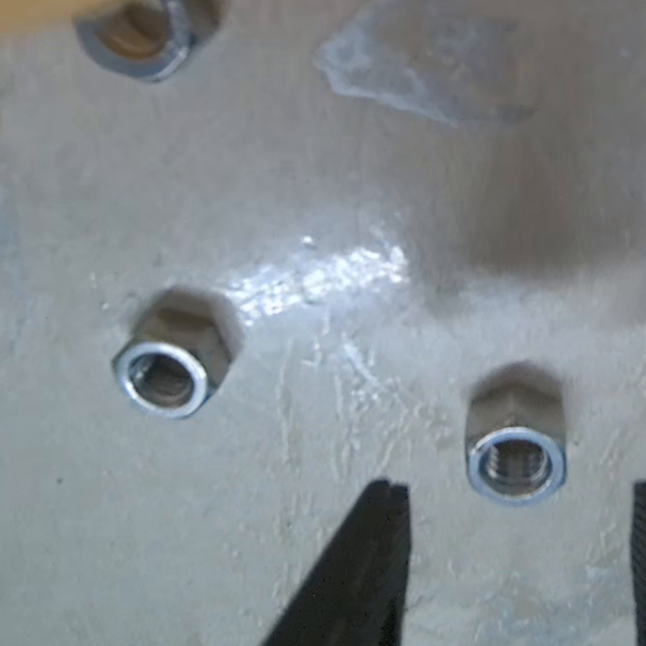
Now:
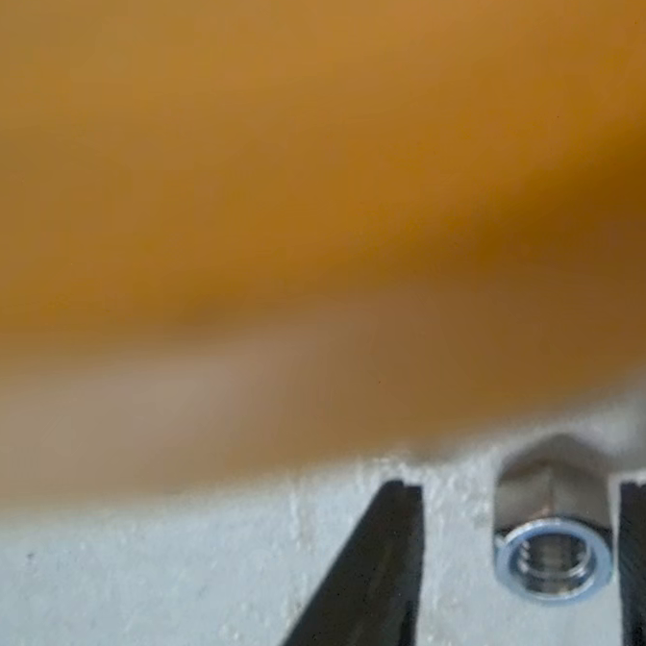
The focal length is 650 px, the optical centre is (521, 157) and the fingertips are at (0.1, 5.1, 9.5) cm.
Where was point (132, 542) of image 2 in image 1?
[146, 467]
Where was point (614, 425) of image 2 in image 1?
[560, 353]
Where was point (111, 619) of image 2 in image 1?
[128, 538]
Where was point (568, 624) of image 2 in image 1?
[520, 537]
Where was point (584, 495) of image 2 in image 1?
[545, 416]
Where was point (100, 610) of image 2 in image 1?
[118, 530]
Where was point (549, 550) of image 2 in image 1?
[513, 461]
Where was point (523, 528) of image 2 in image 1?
[490, 435]
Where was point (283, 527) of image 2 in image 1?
[275, 452]
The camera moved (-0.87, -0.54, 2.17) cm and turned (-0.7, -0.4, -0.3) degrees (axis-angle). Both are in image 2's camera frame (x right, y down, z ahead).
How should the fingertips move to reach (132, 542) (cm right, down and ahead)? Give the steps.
Match in image 1: (146, 467)
Lens distortion: small
With the camera's turn undone = (146, 467) rotated by (0.7, 0.4, 0.3) degrees = (153, 454)
Parallax in y = 454 − 542 = -88 px
Pixels from centre = 454 − 157 = 297 px
Depth = (focal length × move down − pixels from centre × move ahead) / parallax = (650 × (-0.54) − 297 × 2.17) / (-88) = (-351 − 644.49) / (-88) = -995.49 / (-88) = 11.3 cm
Right of the camera ≈ -6.8 cm
Down from the camera ≈ 6.3 cm
Offset = (right, down, depth) − fingertips = (-6.8, 6.3, 11.3) − (0.1, 5.1, 9.5) = (-6.9, 1.2, 1.8) cm
Between the fingers? no
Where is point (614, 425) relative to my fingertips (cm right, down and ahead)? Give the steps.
Match in image 1: (560, 353)
Lens distortion: small
With the camera's turn undone = (560, 353) rotated by (0.7, 0.4, 0.3) degrees = (563, 345)
Parallax in y = 345 − 425 = -80 px
Pixels from centre = 345 − 157 = 188 px
Depth = (focal length × move down − pixels from centre × move ahead) / parallax = (650 × (-0.54) − 188 × 2.17) / (-80) = (-351 − 407.96) / (-80) = -758.96 / (-80) = 9.5 cm
Right of the camera ≈ 1.4 cm
Down from the camera ≈ 3.7 cm
Offset = (right, down, depth) − fingertips = (1.4, 3.7, 9.5) − (0.1, 5.1, 9.5) = (1.3, -1.4, 0.0) cm
Between the fingers? maybe
